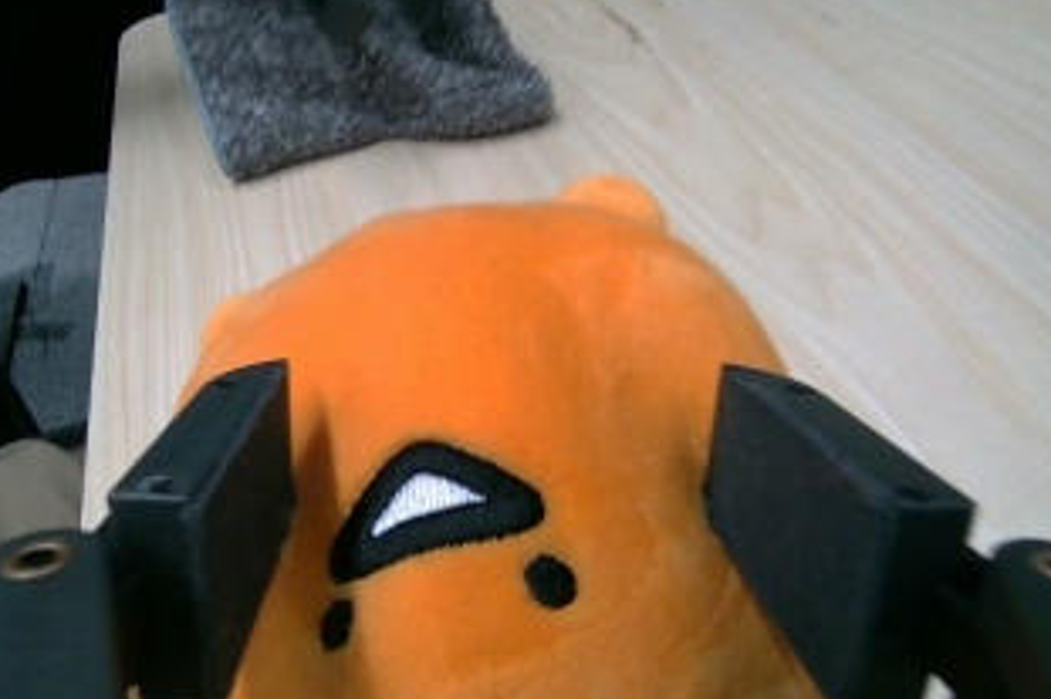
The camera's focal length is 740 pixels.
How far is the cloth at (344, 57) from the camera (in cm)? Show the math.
Real size ≈ 13.7 cm
Edge pixels: (197, 84), (503, 30)
Size in the image = √((503 − 197)² + (84 − 30)²) = 311 px
Distance = focal length × real size ÷ size in the image = 740 × 13.7 ÷ 311 = 32.6 cm
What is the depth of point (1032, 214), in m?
0.239
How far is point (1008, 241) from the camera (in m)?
0.233
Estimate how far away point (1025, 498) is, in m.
0.178
